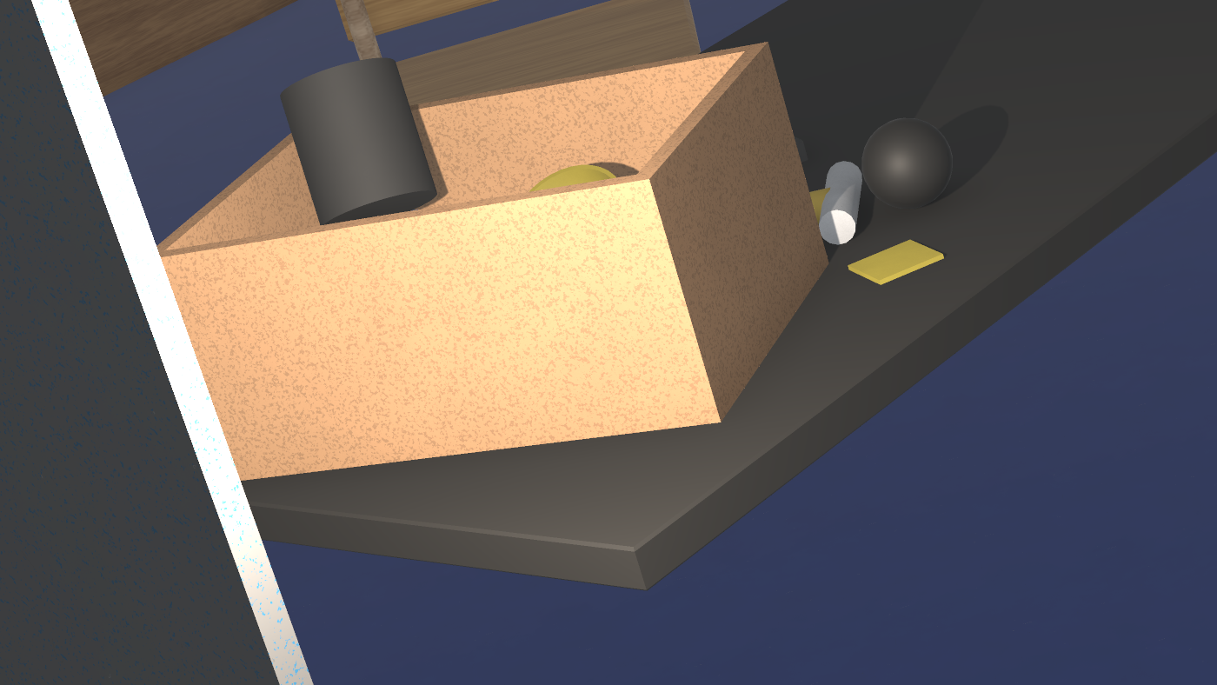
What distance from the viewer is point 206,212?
81.19 inches

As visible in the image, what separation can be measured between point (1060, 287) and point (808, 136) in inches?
52.51

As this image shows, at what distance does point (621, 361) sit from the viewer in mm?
1902

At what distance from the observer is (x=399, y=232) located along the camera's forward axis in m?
1.92

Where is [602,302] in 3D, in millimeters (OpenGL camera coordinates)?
(-4, 26, -1888)

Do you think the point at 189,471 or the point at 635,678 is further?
the point at 635,678

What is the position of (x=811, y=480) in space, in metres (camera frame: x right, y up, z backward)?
(0.230, -0.156, -3.349)

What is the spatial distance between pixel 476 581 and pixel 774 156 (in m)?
1.39

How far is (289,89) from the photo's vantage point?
207.0 cm

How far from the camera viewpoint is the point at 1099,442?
126.88 inches

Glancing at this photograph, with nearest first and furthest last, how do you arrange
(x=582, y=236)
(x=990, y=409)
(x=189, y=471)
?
(x=189, y=471) → (x=582, y=236) → (x=990, y=409)

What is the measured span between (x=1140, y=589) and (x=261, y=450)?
45.39 inches

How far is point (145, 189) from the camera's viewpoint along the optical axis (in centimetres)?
541.2

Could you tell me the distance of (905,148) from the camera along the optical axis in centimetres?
213.6

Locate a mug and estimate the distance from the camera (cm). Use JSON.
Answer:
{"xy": [358, 142], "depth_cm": 205.0}

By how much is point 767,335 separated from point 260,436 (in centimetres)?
35.5

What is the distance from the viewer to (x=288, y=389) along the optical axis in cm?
200.0

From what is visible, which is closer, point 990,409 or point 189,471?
point 189,471
